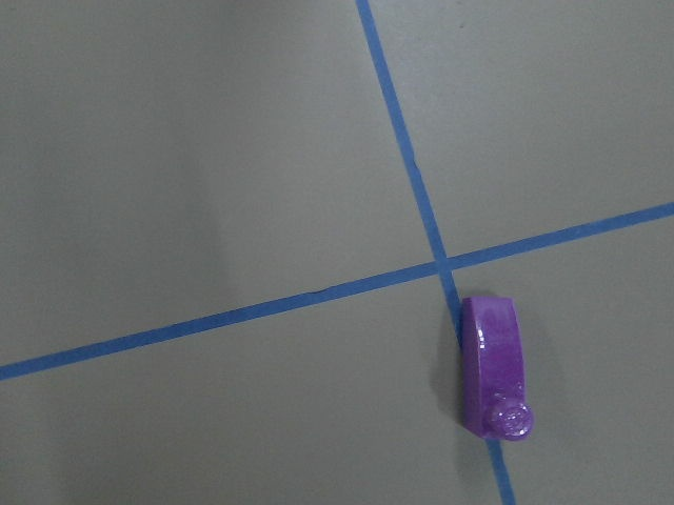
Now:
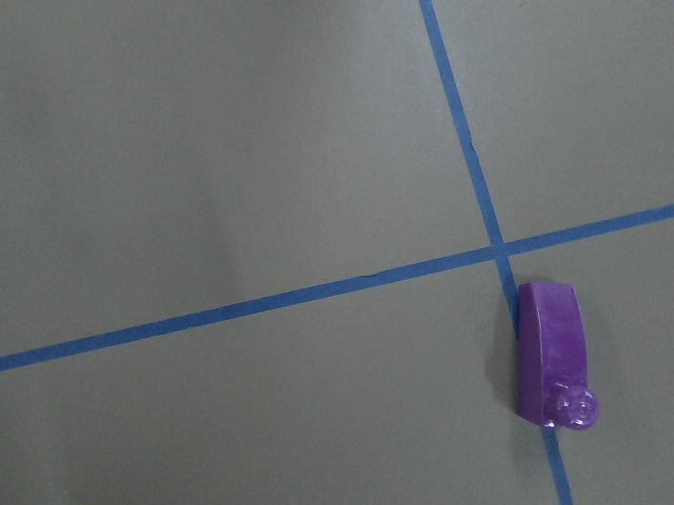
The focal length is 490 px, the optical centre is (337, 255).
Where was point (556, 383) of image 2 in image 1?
[495, 394]
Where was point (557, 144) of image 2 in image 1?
[498, 160]
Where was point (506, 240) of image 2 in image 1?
[448, 255]
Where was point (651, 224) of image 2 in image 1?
[590, 236]
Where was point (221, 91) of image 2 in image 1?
[168, 113]
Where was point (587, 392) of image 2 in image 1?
[521, 404]
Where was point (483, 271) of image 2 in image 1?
[428, 286]
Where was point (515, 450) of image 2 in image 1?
[460, 461]
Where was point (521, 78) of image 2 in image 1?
[463, 96]
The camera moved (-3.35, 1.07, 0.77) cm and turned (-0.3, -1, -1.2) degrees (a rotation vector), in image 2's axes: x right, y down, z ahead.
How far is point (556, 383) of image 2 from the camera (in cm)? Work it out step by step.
Same point in image 1: (495, 394)
Lens distortion: small
With the camera's turn undone = (495, 394) rotated by (0.3, 1, 1.2) degrees = (501, 395)
Disparity in x = 501 - 556 = -55 px
Pixels from centre = 501 - 337 = 164 px
Depth = (focal length * move right - pixels from centre * move ahead) / disparity = (490 * (-3.35) - 164 * 0.77) / (-55) = (-1641.5 - 126.28) / (-55) = -1767.78 / (-55) = 32.1 cm
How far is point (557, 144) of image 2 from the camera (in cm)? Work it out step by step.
Same point in image 1: (498, 160)
Lens distortion: small
With the camera's turn undone = (498, 160) rotated by (0.3, 1, 1.2) degrees = (510, 160)
Disparity in x = 510 - 557 = -47 px
Pixels from centre = 510 - 337 = 173 px
Depth = (focal length * move right - pixels from centre * move ahead) / disparity = (490 * (-3.35) - 173 * 0.77) / (-47) = (-1641.5 - 133.21) / (-47) = -1774.71 / (-47) = 37.8 cm
